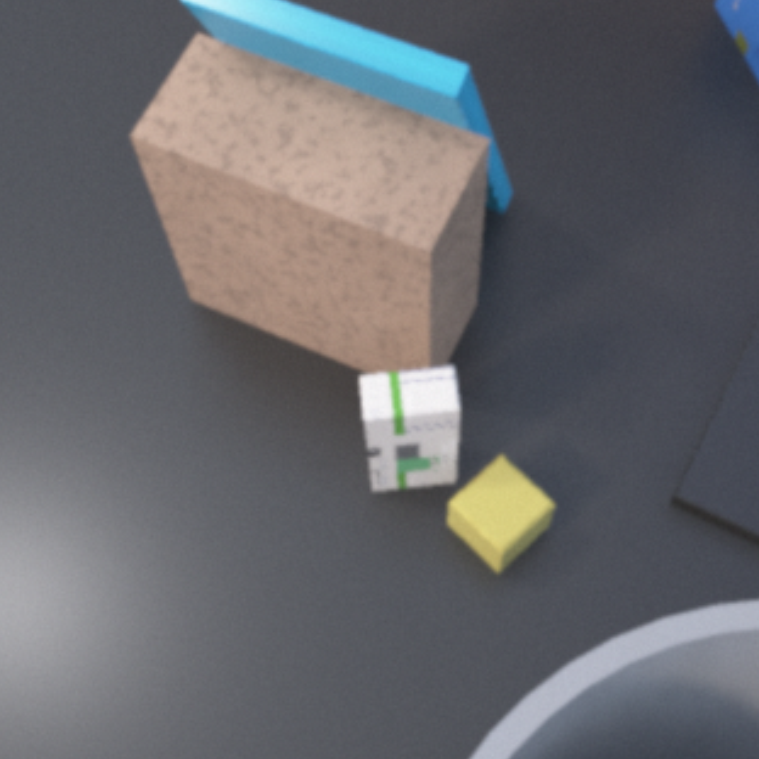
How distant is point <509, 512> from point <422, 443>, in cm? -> 3
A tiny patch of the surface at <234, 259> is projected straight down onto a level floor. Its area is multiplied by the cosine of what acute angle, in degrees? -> 90
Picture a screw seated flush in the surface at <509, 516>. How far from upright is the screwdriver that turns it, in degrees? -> 0
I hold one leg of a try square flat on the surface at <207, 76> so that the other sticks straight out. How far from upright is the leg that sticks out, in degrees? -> 0
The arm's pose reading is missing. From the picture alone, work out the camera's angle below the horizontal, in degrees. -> 65
